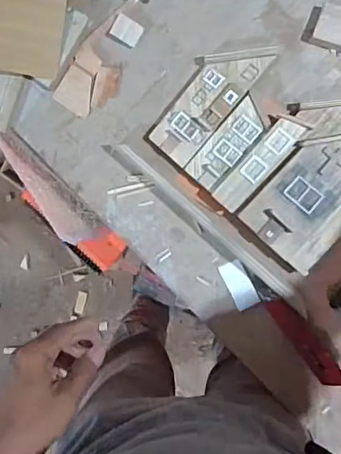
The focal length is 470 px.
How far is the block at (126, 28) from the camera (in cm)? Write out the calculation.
Endpoints: (112, 22), (140, 39)
True size ≈ 4.7 cm
Size in the image = sqrt((140 - 112)^2 + (39 - 22)^2) = 33 px
Distance = focal length * true size / size in the image = 470 * 4.7 / 33 = 66.9 cm
